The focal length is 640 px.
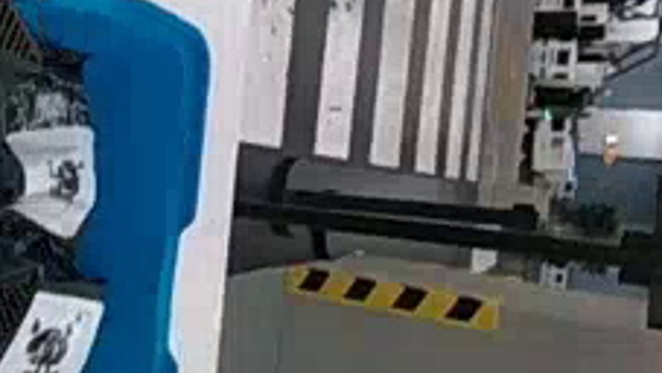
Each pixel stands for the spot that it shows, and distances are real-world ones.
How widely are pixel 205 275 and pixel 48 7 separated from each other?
0.307m

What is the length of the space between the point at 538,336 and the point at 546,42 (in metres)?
5.555

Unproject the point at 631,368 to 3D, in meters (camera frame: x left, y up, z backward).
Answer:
(-0.916, -0.562, -2.116)

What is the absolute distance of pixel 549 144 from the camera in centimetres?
707.4

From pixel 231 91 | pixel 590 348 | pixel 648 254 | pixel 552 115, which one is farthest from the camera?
pixel 552 115

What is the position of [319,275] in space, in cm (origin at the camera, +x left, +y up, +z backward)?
(5.5, -34.3, -248.9)

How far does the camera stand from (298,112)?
263.7cm

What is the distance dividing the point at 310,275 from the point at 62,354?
7.165 ft

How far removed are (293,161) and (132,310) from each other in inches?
85.77

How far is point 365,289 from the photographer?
241.8 centimetres

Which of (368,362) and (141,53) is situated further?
(368,362)

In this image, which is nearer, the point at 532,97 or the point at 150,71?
the point at 150,71

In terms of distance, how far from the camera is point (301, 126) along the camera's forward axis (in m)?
2.666

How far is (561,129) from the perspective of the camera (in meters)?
7.047

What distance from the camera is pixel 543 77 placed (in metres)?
7.112

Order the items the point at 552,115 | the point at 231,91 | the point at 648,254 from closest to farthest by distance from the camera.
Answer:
the point at 231,91 < the point at 648,254 < the point at 552,115

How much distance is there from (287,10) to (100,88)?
7.169 ft

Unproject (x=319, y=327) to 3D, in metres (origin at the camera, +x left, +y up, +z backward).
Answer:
(0.054, -0.538, -2.454)

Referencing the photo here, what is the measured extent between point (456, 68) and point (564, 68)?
236.3 centimetres

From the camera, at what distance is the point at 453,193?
544.8 centimetres

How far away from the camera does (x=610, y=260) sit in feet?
5.135

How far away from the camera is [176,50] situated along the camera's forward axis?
36.9 centimetres

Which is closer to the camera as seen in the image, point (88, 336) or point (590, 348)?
point (88, 336)
